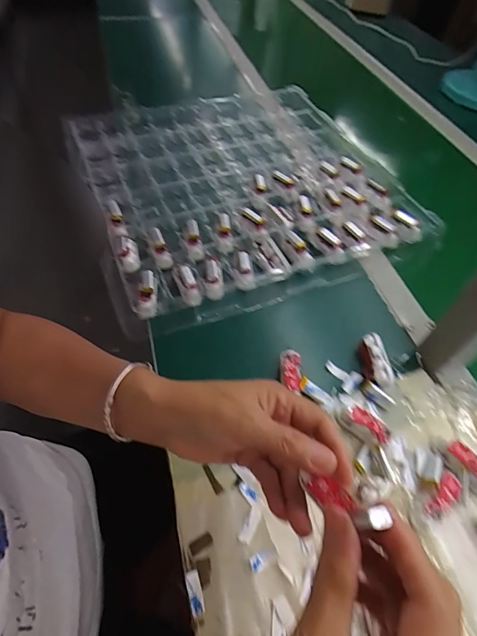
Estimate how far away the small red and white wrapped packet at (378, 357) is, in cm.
40.9
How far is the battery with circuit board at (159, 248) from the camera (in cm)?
48.1
